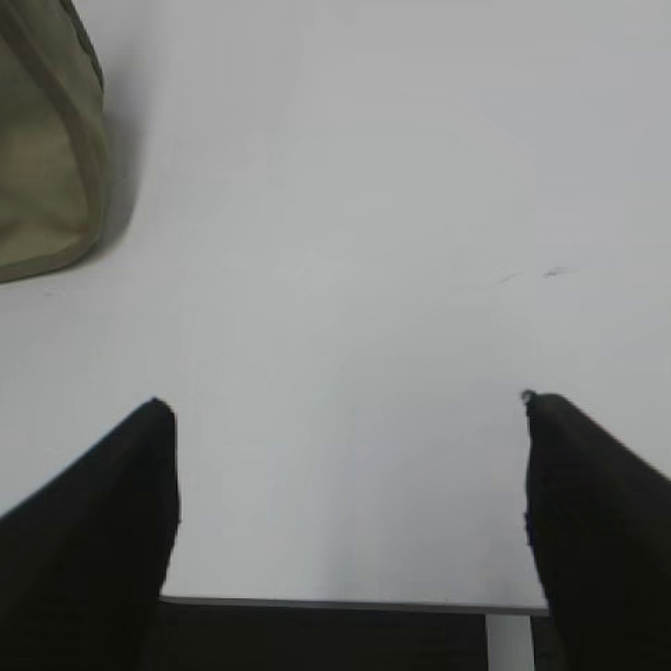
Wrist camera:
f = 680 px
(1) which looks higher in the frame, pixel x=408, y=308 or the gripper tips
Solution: pixel x=408, y=308
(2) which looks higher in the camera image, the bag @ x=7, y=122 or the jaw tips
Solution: the bag @ x=7, y=122
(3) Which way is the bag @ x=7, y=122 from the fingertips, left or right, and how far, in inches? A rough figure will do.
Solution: left: 7 inches
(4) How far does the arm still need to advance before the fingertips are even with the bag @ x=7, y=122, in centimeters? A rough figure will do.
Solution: ~28 centimeters
